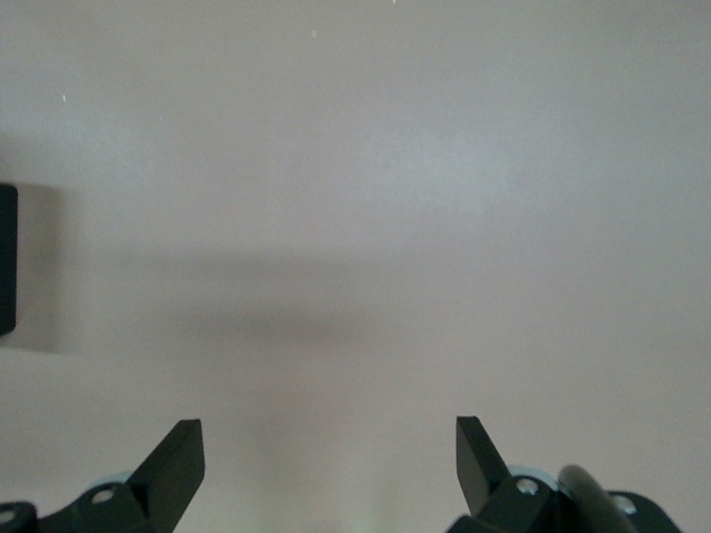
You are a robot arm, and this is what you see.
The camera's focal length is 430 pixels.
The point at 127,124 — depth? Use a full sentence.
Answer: The camera is separated from the point at 127,124 by 604 millimeters.
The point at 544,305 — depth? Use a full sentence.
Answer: The camera is separated from the point at 544,305 by 612 millimeters.
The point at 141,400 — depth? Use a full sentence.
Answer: The camera is separated from the point at 141,400 by 663 millimeters.
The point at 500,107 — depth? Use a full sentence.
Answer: The camera is separated from the point at 500,107 by 577 millimeters.
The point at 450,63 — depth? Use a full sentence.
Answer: The camera is separated from the point at 450,63 by 572 millimeters.
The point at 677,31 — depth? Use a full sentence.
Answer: The camera is separated from the point at 677,31 by 553 millimeters.
